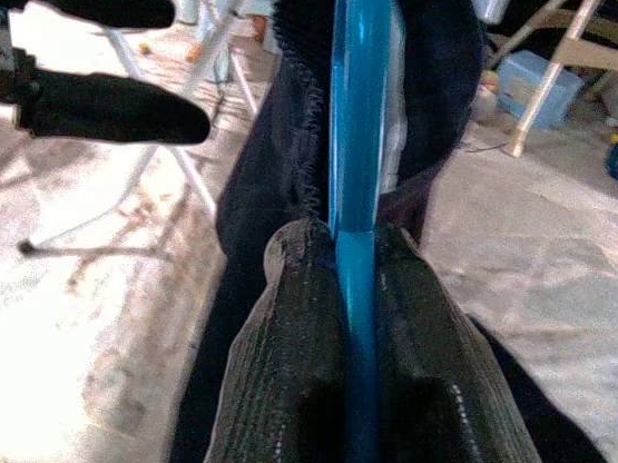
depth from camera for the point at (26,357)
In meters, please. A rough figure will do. 0.83
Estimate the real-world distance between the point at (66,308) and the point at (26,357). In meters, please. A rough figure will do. 0.11
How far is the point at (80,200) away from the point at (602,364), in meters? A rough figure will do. 1.31
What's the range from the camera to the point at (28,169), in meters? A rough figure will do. 1.14
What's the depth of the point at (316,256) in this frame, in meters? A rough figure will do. 0.08
